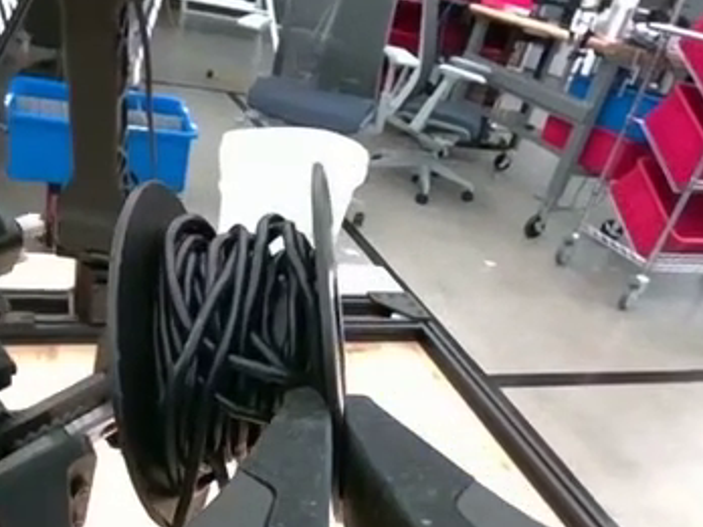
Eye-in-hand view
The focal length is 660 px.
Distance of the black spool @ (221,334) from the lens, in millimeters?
I'd say 118 mm.
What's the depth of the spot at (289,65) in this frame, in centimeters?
311.0 cm from the camera.
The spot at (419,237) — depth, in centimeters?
It's about 322.2 cm away.
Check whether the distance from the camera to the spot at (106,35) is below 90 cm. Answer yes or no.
yes
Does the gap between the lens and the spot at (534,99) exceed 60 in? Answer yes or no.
yes
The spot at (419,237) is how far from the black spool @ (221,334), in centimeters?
Estimated: 312.5 cm.
